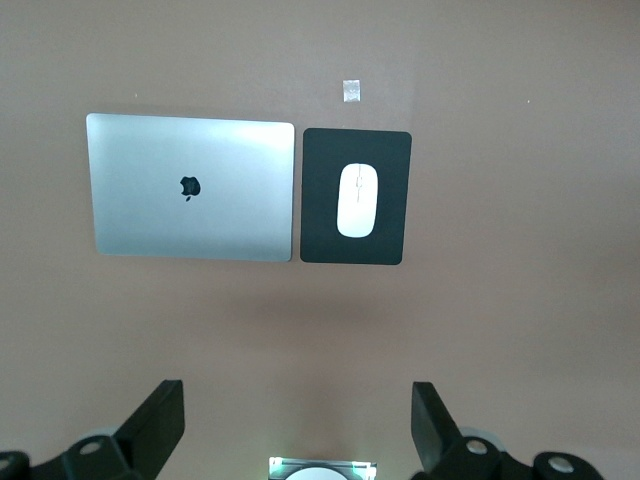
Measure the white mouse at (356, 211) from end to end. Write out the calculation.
Actual size ≈ 11.4 cm
Edge pixels: (354, 237), (360, 164)
Size in pixels = √((360 − 354)² + (237 − 164)²) = 73 px
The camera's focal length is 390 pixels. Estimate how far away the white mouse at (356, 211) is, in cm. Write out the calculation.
Depth = focal length × actual size ÷ size in pixels = 390 × 11.4 ÷ 73 = 60.9 cm
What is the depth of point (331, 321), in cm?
64.4
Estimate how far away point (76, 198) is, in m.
0.590
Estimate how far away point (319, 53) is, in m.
0.552
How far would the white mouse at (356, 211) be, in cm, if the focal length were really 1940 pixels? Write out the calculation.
Depth = focal length × actual size ÷ size in pixels = 1940 × 11.4 ÷ 73 = 303.0 cm
